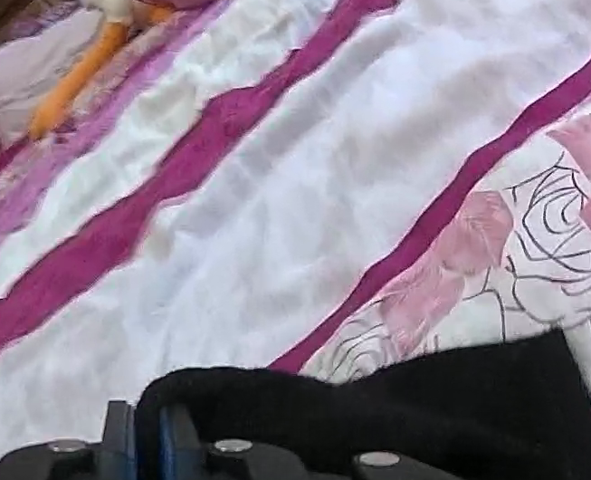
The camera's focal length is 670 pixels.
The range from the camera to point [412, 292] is 237 millimetres.
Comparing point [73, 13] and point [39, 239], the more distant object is point [73, 13].
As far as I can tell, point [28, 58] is 1762 millimetres from the camera.
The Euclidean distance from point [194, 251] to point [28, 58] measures 1642 millimetres.
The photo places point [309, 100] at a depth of 390 millimetres.
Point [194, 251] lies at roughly 369 millimetres from the camera.
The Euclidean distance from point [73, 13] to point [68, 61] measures 178 millimetres.
